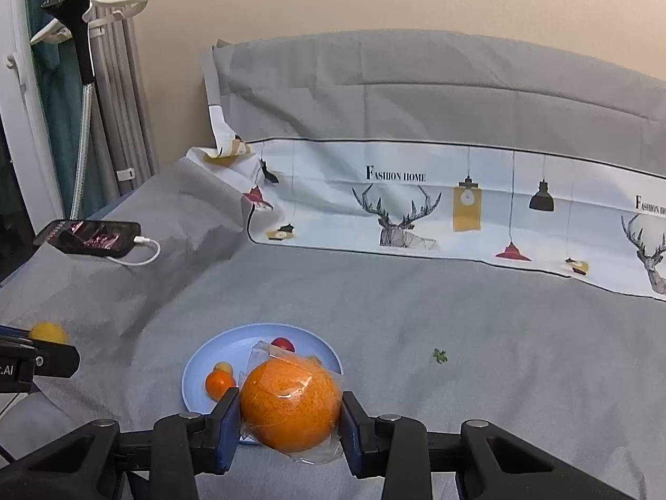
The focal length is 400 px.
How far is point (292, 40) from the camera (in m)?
0.739
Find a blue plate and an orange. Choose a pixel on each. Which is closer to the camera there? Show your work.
Blue plate: at (232, 346), depth ≈ 54.4 cm
Orange: at (290, 401), depth ≈ 12.8 cm
Compare the depths: 12.8 < 54.4
Closer to the camera: orange
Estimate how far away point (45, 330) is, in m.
0.198
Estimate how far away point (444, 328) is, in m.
0.562
